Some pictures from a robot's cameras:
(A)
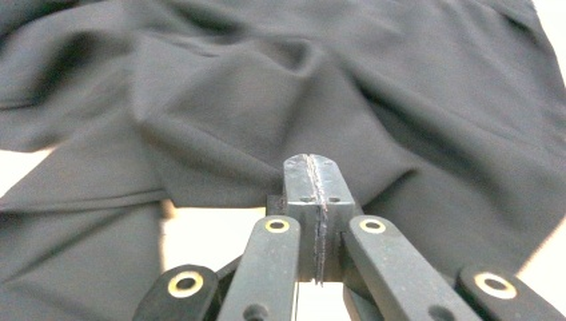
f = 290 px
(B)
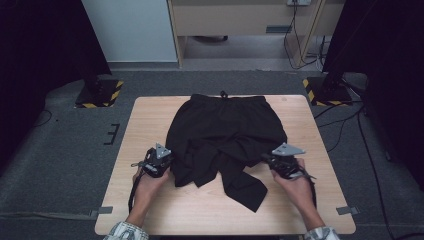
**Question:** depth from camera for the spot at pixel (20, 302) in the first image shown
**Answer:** The depth is 135 mm.

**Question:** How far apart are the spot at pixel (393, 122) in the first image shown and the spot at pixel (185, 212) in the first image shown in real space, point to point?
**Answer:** 157 mm

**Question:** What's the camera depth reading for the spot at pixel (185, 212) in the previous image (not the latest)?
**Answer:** 176 mm or so.

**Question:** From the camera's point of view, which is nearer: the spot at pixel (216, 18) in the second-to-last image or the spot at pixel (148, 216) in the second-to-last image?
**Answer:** The spot at pixel (148, 216) in the second-to-last image, I think.

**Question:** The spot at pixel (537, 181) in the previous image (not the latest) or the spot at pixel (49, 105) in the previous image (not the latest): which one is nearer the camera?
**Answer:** the spot at pixel (537, 181) in the previous image (not the latest)

